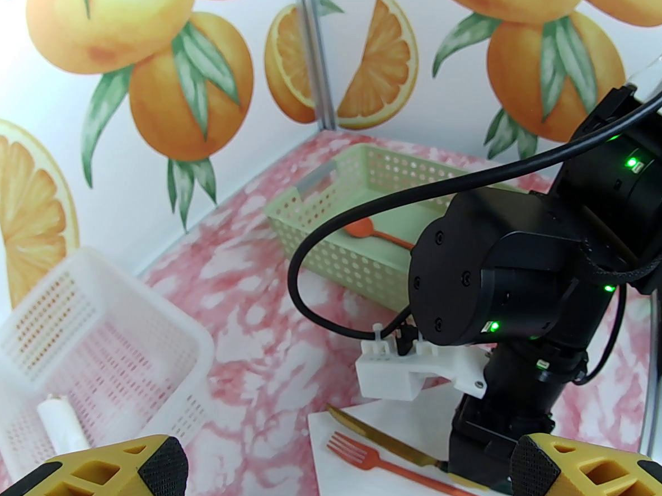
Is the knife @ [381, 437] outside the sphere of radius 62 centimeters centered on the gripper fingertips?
no
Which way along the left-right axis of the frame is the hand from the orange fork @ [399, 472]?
left
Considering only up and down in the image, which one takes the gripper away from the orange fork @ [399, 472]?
up
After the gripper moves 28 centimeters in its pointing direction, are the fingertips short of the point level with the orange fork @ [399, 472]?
no
